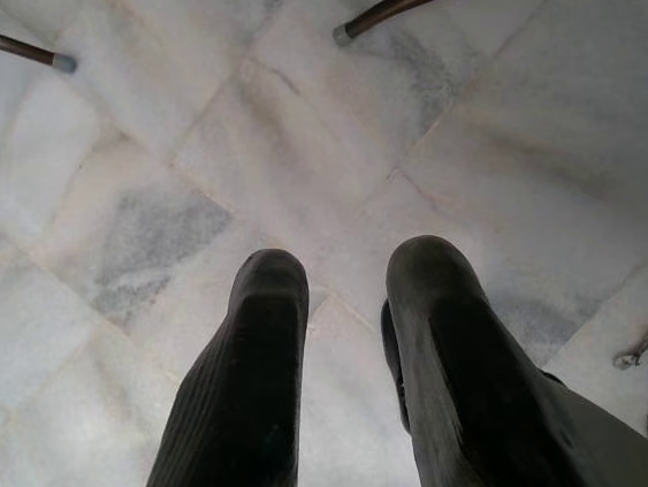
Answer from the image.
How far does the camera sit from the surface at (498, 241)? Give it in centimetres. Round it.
63
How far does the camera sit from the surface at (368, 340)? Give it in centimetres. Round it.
66
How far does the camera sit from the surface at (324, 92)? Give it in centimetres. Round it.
67
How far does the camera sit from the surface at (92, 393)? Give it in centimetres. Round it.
72
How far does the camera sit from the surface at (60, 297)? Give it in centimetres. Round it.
73
